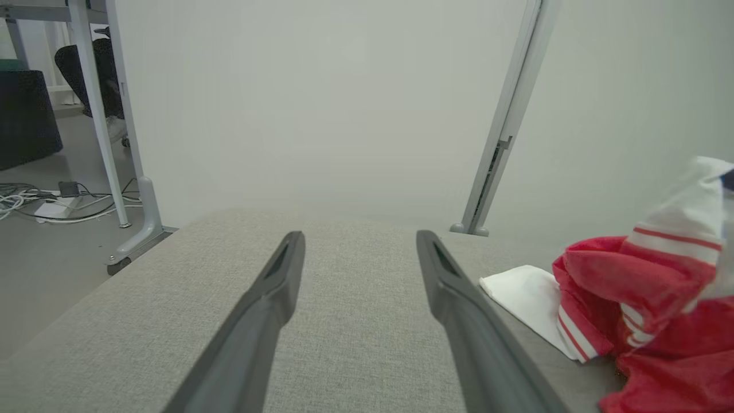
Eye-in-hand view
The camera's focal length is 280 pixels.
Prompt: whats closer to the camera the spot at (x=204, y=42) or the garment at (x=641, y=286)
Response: It looks like the garment at (x=641, y=286) is nearer.

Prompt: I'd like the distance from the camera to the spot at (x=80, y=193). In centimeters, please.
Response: It's about 111.5 centimeters away.

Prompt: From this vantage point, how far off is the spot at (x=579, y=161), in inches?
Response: Looks like 27.8 inches.

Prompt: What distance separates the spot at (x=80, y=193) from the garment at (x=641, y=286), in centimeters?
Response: About 167.4 centimeters, straight-line.

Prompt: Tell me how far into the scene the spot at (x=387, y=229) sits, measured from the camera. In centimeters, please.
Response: It's about 46.2 centimeters away.

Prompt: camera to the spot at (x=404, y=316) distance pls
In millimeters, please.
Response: Estimated at 275 millimeters.

